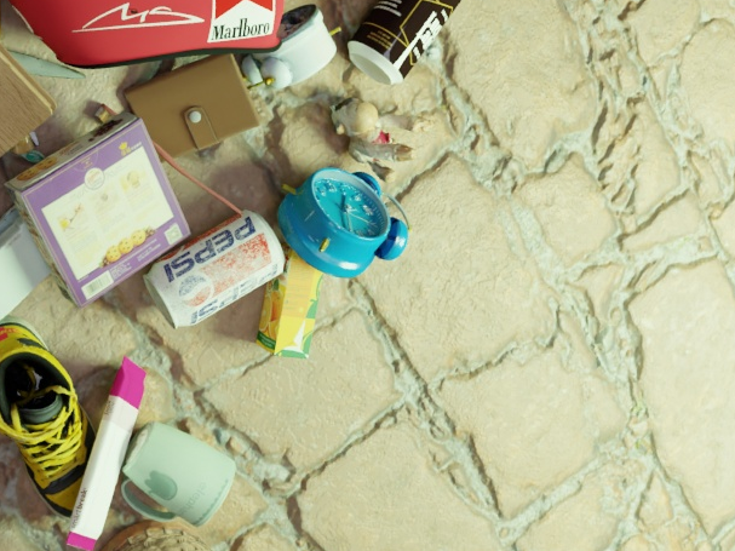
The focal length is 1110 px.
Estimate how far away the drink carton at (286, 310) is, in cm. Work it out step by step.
Edge pixels: (294, 252), (277, 355)
Real span across the view: about 11.4 cm
Span in pixels = sqrt((294 - 277)^2 + (355 - 252)^2) = 104 px
Depth = focal length * real span / span in pixels = 1110 * 11.4 / 104 = 121.7 cm
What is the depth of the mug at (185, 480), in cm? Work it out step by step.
Edge pixels: (125, 458), (226, 498)
Real span across the view: about 11.7 cm
Span in pixels = sqrt((226 - 125)^2 + (498 - 458)^2) = 109 px
Depth = focal length * real span / span in pixels = 1110 * 11.7 / 109 = 119.1 cm
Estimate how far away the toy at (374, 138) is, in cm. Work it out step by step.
Edge pixels: (333, 102), (428, 128)
Real span across the view: about 10.7 cm
Span in pixels = sqrt((428 - 333)^2 + (128 - 102)^2) = 98 px
Depth = focal length * real span / span in pixels = 1110 * 10.7 / 98 = 121.2 cm
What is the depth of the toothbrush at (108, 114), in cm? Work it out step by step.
Edge pixels: (94, 110), (242, 210)
Real span across the view: about 18.5 cm
Span in pixels = sqrt((242 - 94)^2 + (210 - 110)^2) = 179 px
Depth = focal length * real span / span in pixels = 1110 * 18.5 / 179 = 114.7 cm
